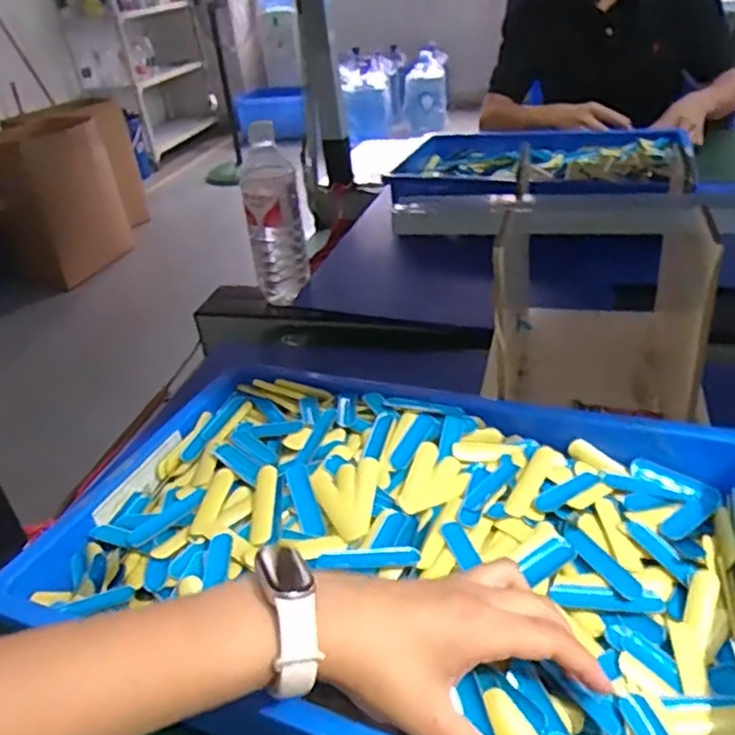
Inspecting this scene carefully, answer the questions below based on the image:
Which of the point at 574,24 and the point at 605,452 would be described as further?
the point at 574,24

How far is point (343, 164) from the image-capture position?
1.204 meters

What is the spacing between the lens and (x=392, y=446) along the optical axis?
48.7cm

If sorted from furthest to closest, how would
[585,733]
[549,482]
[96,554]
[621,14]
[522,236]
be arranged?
1. [621,14]
2. [522,236]
3. [549,482]
4. [96,554]
5. [585,733]

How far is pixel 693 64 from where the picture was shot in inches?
56.07

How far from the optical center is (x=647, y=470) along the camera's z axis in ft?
1.578

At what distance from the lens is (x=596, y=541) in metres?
0.435

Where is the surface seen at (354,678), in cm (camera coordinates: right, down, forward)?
(-0.6, 13.5, 29.3)

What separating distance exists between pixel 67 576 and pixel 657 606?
0.369 metres

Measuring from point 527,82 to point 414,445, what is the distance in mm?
1207

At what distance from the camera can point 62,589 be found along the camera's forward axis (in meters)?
0.442

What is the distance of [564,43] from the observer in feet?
4.610

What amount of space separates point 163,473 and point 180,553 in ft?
0.331

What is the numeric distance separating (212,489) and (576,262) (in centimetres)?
57.8

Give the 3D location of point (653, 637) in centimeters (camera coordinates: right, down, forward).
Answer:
(16.0, 15.1, 37.9)

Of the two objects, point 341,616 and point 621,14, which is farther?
point 621,14

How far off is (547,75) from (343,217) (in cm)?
63.5

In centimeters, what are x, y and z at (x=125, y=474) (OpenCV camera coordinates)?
(-17.6, 7.8, 49.2)

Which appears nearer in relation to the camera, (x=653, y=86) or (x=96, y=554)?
(x=96, y=554)

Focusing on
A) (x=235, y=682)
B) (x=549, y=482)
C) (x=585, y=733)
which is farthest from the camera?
(x=549, y=482)

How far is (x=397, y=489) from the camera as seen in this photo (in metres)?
0.461

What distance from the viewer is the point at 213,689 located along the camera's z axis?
28.3 centimetres

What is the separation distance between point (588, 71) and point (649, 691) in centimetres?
137.1
